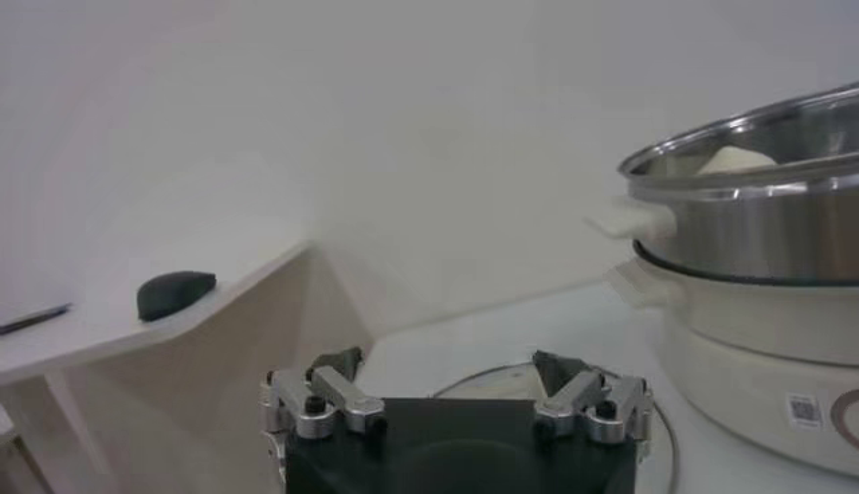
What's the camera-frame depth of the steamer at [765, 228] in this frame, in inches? 10.7 inches
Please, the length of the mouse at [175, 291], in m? 0.096 metres
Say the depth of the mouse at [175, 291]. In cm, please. 51.5 centimetres
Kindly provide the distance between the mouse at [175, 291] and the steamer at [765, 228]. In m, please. 0.568 metres
